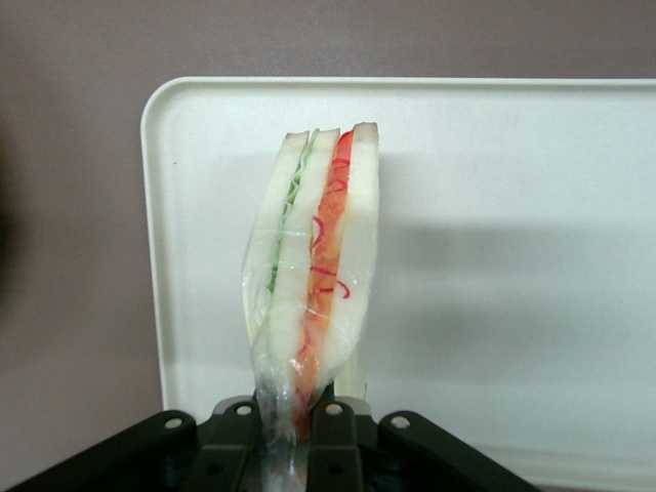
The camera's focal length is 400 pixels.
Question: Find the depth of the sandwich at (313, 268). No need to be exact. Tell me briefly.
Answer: 15 cm or so.

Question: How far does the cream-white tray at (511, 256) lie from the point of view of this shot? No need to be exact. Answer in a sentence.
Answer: Its depth is about 26 cm.

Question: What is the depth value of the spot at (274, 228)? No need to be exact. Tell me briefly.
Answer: Somewhere near 16 cm.

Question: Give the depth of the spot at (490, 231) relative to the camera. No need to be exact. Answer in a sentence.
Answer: I'd estimate 26 cm.

